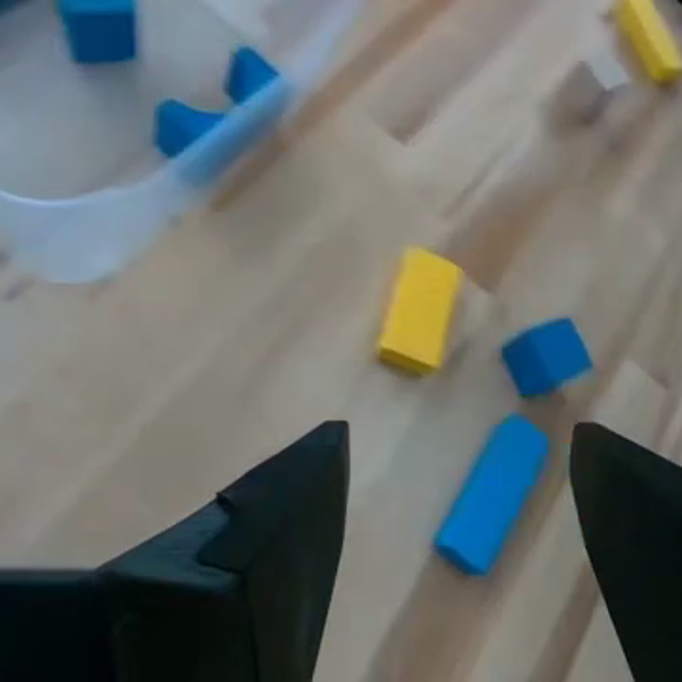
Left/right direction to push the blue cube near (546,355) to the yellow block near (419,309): left.
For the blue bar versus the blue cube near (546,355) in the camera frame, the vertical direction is down.
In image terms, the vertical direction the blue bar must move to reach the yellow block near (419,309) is up.
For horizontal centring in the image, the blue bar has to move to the left.
